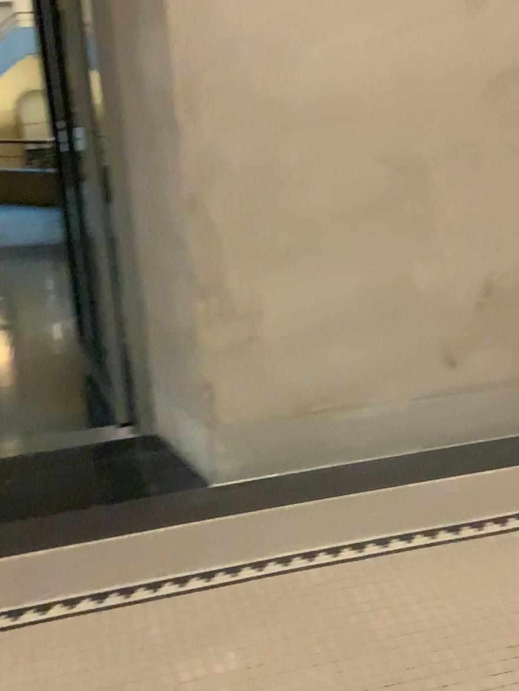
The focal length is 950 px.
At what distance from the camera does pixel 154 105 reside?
10.7 ft

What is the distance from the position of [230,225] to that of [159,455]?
106cm

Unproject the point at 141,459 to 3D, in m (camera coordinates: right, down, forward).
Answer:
(-0.47, 0.45, 3.77)

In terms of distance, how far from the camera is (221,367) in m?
3.38

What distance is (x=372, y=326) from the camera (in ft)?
11.4

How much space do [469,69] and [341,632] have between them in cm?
195

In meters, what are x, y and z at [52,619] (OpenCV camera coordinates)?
(-0.58, 0.78, 2.72)

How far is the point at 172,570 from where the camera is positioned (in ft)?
9.61

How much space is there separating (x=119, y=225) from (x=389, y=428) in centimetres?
128

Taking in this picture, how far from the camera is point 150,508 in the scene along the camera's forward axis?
10.9 feet

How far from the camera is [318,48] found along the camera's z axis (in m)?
3.14

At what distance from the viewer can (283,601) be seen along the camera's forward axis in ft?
8.95

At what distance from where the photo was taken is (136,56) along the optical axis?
3201 mm

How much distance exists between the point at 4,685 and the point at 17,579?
525mm

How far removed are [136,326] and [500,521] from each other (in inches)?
62.5

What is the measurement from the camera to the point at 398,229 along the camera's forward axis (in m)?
3.38

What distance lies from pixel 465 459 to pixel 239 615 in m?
1.23

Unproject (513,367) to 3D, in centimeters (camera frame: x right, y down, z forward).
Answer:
(99, 8, 365)
